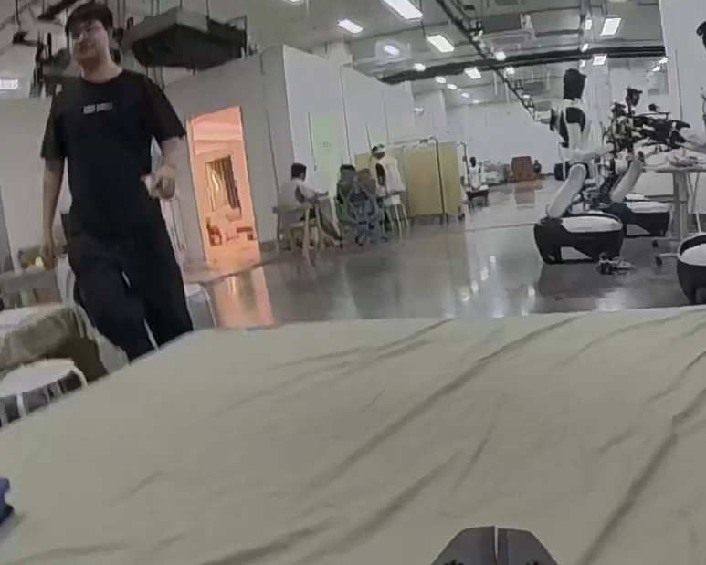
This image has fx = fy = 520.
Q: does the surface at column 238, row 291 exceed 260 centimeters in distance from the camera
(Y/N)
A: Y
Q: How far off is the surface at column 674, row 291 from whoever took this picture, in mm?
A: It's 2709 millimeters away.
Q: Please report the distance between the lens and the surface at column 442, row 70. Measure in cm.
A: Depth: 791.6 centimeters.
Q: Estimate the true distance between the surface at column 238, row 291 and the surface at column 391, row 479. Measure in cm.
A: About 502.6 centimeters.
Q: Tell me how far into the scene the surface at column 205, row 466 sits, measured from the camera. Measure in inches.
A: 27.9 inches.
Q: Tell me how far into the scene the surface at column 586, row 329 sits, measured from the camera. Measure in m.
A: Maybe 0.986 meters.
